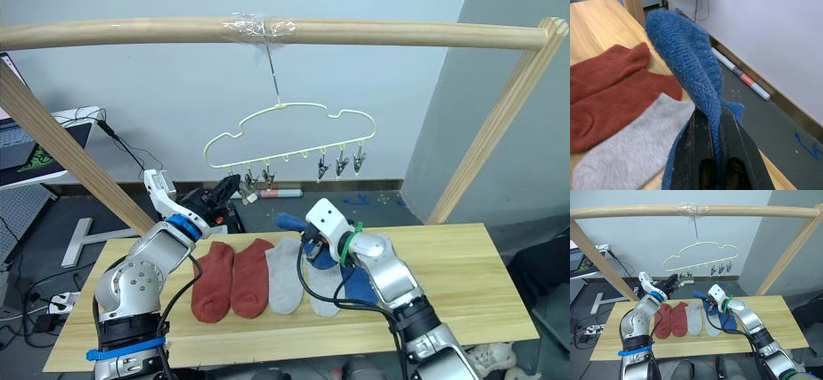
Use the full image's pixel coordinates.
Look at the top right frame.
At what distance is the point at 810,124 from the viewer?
3.140ft

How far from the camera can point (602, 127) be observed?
0.205 metres

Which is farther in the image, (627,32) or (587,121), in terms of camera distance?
(627,32)

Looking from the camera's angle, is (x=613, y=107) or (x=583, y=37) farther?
(x=583, y=37)

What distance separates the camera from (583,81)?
250 mm

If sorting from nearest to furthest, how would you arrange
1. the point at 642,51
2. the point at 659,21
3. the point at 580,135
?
the point at 659,21, the point at 580,135, the point at 642,51

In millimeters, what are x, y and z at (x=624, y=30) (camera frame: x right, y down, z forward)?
(-171, -148, 361)

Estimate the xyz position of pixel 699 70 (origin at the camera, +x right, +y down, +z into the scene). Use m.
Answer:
(0.002, -0.011, 0.077)

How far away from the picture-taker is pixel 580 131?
19.9 centimetres

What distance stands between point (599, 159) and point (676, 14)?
0.195 m

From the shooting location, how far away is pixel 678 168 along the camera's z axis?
0.056 metres

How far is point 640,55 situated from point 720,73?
233mm

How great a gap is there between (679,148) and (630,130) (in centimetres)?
17.4

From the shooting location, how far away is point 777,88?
1062 millimetres

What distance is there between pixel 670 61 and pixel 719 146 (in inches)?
1.78

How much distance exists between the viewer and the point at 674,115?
0.753ft

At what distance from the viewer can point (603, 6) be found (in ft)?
1.377
